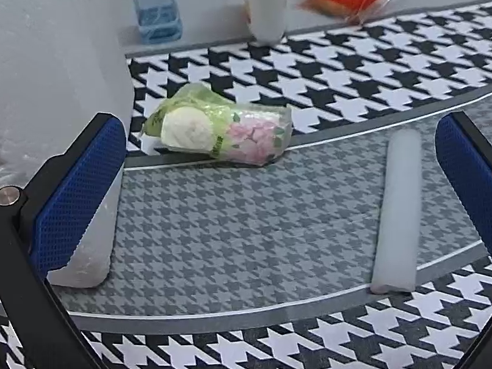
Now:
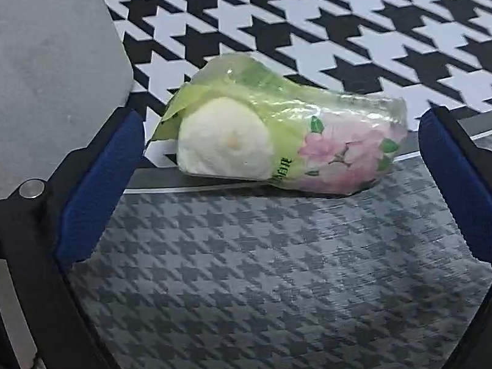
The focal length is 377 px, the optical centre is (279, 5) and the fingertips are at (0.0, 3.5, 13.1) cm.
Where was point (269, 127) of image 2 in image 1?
[211, 119]
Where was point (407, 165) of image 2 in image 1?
[300, 151]
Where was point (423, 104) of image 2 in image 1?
[314, 119]
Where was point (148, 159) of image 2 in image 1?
[142, 150]
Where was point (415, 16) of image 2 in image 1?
[316, 68]
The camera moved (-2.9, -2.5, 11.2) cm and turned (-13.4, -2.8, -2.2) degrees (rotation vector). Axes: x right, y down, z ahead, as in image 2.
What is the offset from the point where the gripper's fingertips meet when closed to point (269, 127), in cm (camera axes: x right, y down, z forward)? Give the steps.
In image 1: (211, 119)
Lens distortion: small
Corrected for the turn = (211, 119) rotated by (13.4, 2.8, 2.2) degrees = (230, 25)
Shift in y = 25 - 127 = -102 px
Pixels from centre = 25 - 5 = 20 px
Depth = (focal length × move down - pixels from centre × move ahead) / shift = (377 × (-2.5) - 20 × 11.2) / (-102) = (-942.5 - 224) / (-102) = -1166.5 / (-102) = 11.4 cm
Right of the camera ≈ -0.3 cm
Down from the camera ≈ 3.9 cm
From the fingertips = (right, down, depth) - fingertips = (-0.3, 3.9, 11.4) - (0.0, 3.5, 13.1) = (-0.3, 0.4, -1.7) cm
Would the fingertips close on that exact spot? yes
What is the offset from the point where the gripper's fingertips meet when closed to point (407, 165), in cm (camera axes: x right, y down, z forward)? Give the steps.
In image 1: (300, 151)
Lens distortion: large, but it has little effect on this depth
Corrected for the turn = (300, 151) rotated by (13.4, 2.8, 2.2) degrees = (313, 58)
Shift in y = 58 - 165 = -107 px
Pixels from centre = 58 - 5 = 53 px
Depth = (focal length × move down - pixels from centre × move ahead) / shift = (377 × (-2.5) - 53 × 11.2) / (-107) = (-942.5 - 593.6) / (-107) = -1536.1 / (-107) = 14.4 cm
Right of the camera ≈ 5.5 cm
Down from the camera ≈ 6.9 cm
From the fingertips = (right, down, depth) - fingertips = (5.5, 6.9, 14.4) - (0.0, 3.5, 13.1) = (5.5, 3.4, 1.3) cm
Would the fingertips close on that exact spot? no
